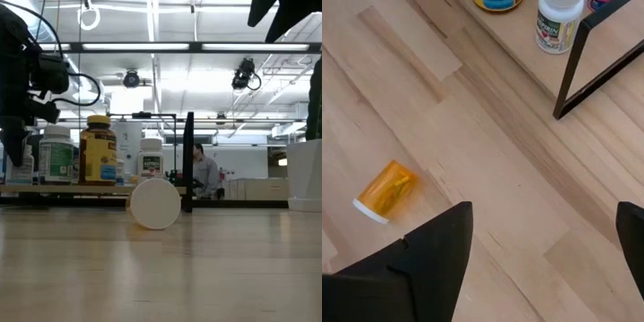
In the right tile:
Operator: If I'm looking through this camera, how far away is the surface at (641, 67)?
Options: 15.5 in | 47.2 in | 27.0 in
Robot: 15.5 in
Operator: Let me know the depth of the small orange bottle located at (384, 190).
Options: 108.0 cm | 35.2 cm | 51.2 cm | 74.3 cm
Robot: 35.2 cm
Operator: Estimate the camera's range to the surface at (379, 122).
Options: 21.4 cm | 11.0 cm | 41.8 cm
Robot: 41.8 cm
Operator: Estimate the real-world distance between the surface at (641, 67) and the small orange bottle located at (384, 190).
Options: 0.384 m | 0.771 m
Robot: 0.384 m
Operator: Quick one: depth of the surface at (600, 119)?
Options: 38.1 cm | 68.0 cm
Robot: 38.1 cm
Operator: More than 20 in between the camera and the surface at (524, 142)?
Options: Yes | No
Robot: No
